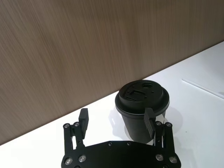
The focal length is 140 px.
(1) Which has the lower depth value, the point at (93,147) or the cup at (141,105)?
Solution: point at (93,147)
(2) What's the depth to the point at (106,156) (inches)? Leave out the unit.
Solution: 3.9
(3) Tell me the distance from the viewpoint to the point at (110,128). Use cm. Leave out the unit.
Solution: 33.6
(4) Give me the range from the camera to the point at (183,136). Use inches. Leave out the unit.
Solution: 10.6
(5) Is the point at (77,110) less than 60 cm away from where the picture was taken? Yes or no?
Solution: yes
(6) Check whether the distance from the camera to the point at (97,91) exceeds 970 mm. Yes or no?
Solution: no
